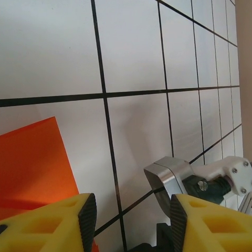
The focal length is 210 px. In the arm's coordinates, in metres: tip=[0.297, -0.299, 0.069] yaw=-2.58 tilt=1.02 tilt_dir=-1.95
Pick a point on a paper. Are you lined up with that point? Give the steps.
Paper: pixel (15, 163)
Where the gripper would land if it went straight down: (59, 185)
Gap right in the image ≈ -0.026 m
Gap up in the image ≈ 0.017 m
Image right, in the arm's axes = (cos(yaw), sin(yaw)) = (cos(-2.58), sin(-2.58)) = (-0.846, -0.533)
Image up, in the arm's axes = (-sin(yaw), cos(yaw)) = (0.533, -0.846)
Move = gap right × image right + gap up × image up = -0.026 × (-0.846, -0.533) + 0.017 × (0.533, -0.846) = (0.031, -0.001) m
Target = tip + move = (0.297, -0.299) + (0.031, -0.001) = (0.328, -0.300) m
Distance to move = √(0.031² + (-0.001)²) = 0.031 m
Lined up (within 0.02 m)? 0.031 ≥ 0.02, so no
